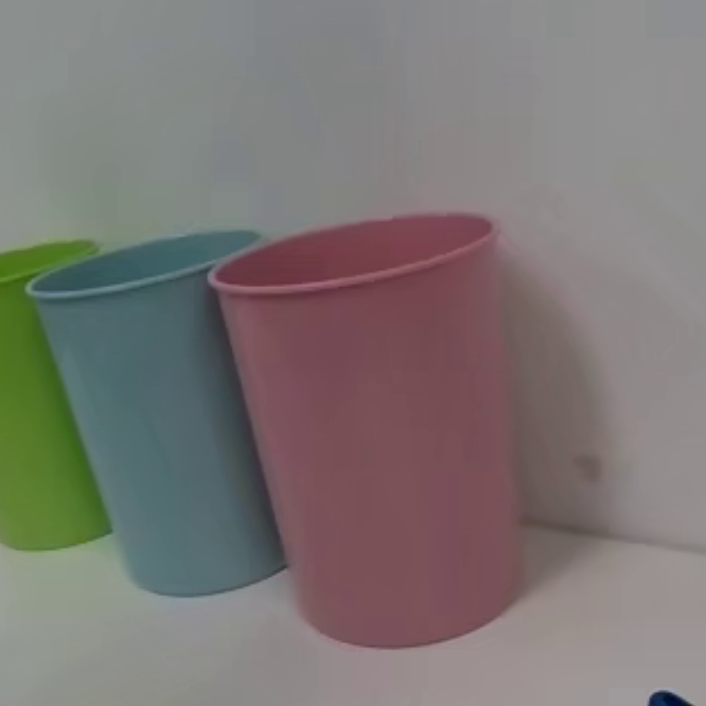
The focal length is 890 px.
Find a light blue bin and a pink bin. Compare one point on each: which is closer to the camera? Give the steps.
Light blue bin: at (165, 409), depth ≈ 55.8 cm
Pink bin: at (384, 422), depth ≈ 45.9 cm
Comparison: 45.9 < 55.8
Answer: pink bin
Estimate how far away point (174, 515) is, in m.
0.595
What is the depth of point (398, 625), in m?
0.515
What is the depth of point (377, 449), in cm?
46.6
